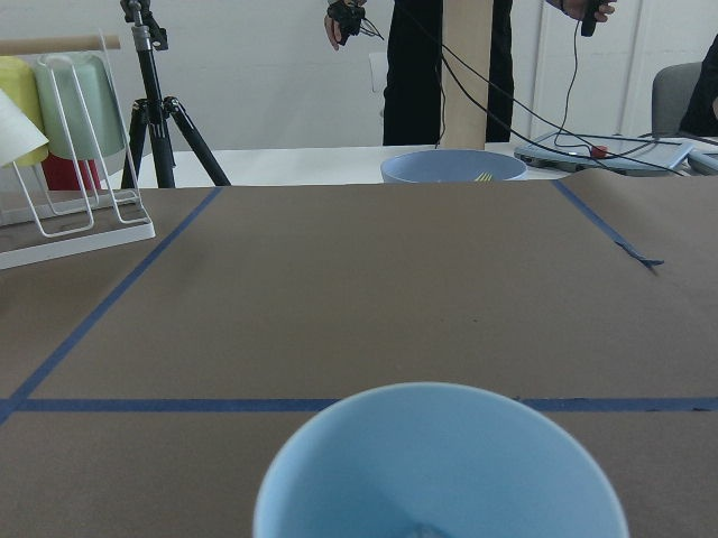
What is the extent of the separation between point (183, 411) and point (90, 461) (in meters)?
0.047

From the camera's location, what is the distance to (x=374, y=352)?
1.022ft

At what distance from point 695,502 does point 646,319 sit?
14.7 centimetres

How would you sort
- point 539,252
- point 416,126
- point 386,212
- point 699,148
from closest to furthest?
1. point 539,252
2. point 386,212
3. point 699,148
4. point 416,126

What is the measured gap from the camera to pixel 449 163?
79.0 centimetres

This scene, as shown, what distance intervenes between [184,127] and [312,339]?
1.928ft

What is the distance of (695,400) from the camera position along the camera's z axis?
0.264m

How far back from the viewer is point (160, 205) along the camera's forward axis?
0.576m

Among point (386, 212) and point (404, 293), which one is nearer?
point (404, 293)

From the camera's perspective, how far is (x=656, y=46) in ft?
7.465

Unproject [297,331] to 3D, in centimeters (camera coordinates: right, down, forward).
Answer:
(-4.0, 3.8, 33.6)

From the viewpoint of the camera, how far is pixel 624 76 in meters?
2.321

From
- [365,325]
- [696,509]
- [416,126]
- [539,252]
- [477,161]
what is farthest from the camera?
[416,126]

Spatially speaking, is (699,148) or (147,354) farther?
(699,148)

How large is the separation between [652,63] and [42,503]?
8.955 ft

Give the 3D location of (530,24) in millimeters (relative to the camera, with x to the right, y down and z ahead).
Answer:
(734, -1071, 2245)

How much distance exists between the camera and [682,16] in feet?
7.296

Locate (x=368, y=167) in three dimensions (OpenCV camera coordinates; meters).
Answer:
(0.019, -0.221, 1.100)

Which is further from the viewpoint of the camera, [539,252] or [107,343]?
[539,252]

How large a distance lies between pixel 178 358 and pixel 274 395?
0.073 metres

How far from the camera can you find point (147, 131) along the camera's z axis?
800mm

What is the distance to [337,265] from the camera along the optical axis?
1.390 ft

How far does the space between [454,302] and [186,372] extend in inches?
7.12
